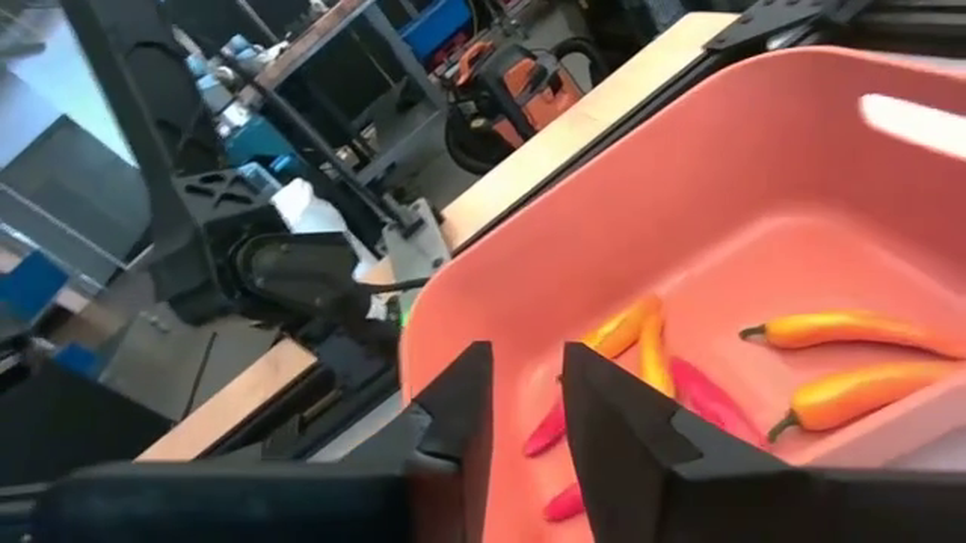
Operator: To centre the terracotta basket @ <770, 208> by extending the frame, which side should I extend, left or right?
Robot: right
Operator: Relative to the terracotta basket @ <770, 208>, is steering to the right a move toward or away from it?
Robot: toward
